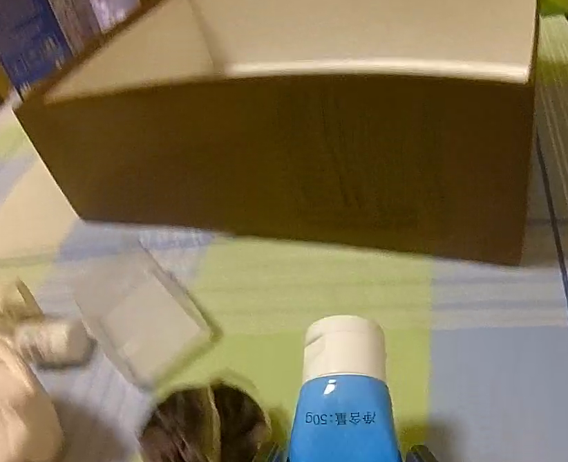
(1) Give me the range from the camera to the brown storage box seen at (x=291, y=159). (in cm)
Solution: Around 27.4 cm.
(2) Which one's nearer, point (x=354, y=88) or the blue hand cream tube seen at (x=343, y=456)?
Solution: The blue hand cream tube seen at (x=343, y=456).
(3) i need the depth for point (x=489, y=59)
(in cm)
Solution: Around 42.2 cm.
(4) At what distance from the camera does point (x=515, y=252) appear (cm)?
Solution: Around 25.7 cm.
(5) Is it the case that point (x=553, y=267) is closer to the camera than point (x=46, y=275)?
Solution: Yes.
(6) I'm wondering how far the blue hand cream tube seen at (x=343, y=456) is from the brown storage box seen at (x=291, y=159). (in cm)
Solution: Around 18.0 cm.
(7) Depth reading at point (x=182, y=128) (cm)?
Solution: Around 28.8 cm.
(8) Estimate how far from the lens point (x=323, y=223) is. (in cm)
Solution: Around 30.3 cm.
